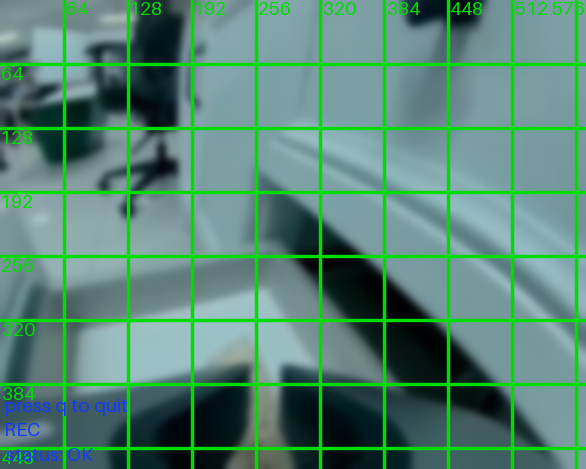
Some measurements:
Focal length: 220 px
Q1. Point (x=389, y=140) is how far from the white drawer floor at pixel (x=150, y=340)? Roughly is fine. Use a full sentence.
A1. The direct distance between the white drawer floor at pixel (x=150, y=340) and point (x=389, y=140) works out to 9in.

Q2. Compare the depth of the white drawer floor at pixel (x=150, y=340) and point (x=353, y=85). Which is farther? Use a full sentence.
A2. Of the two, the white drawer floor at pixel (x=150, y=340) and point (x=353, y=85), the farther is the white drawer floor at pixel (x=150, y=340).

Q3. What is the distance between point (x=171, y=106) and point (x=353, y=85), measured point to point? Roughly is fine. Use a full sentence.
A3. Between point (x=171, y=106) and point (x=353, y=85), the distance is 35in.

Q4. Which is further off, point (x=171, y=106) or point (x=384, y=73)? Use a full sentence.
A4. For point (x=171, y=106) versus point (x=384, y=73), the deeper object is point (x=171, y=106).

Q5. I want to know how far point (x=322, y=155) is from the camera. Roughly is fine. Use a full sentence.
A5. The distance from the camera to point (x=322, y=155) is 5in.

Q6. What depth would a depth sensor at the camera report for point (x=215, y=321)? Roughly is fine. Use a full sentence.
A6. Point (x=215, y=321) sits 8in from the camera.

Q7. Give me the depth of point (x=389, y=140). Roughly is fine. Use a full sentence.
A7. Along the camera's viewing axis, point (x=389, y=140) is 4in out.

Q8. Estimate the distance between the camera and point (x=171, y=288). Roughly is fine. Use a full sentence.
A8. The depth at point (x=171, y=288) is 7in.

